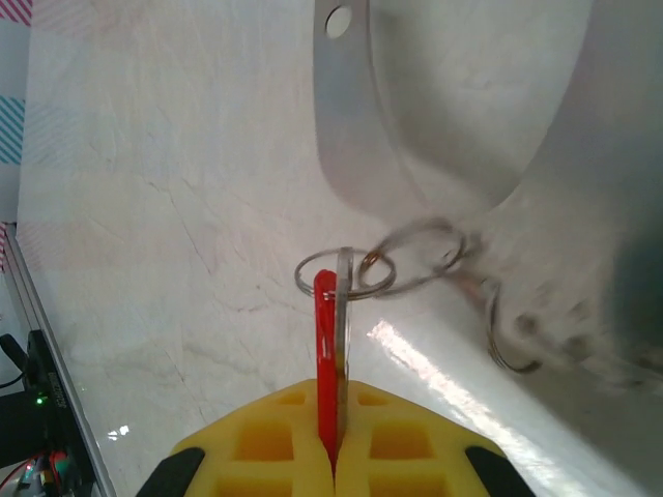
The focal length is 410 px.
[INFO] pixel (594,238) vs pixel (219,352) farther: pixel (219,352)
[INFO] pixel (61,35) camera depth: 350 millimeters
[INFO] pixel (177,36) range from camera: 211 millimeters
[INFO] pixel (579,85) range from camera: 88 millimeters
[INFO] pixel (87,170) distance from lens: 316 millimeters
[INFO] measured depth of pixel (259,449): 73 millimeters
